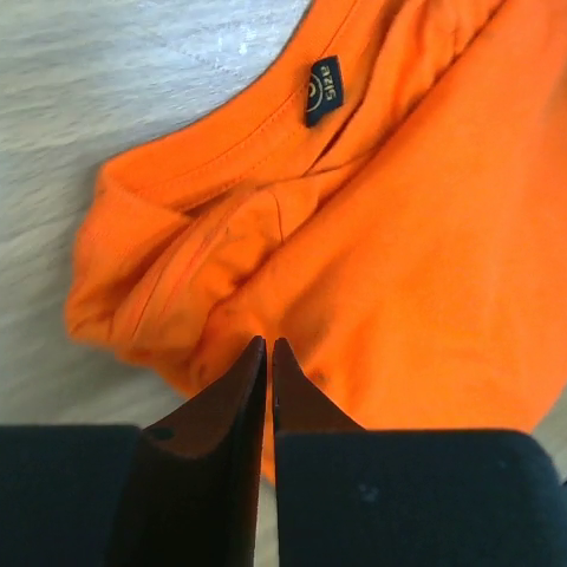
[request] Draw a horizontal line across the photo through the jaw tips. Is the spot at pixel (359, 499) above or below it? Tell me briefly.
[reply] The spot at pixel (359, 499) appears below the jaw tips in the photo.
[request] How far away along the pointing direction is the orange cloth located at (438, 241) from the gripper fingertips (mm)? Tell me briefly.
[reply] 43 mm more.
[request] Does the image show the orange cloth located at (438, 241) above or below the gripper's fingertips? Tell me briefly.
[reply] In the image, the orange cloth located at (438, 241) is above the gripper's fingertips.
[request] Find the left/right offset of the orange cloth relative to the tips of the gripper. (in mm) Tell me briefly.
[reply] Best guess: 63 mm to the right.
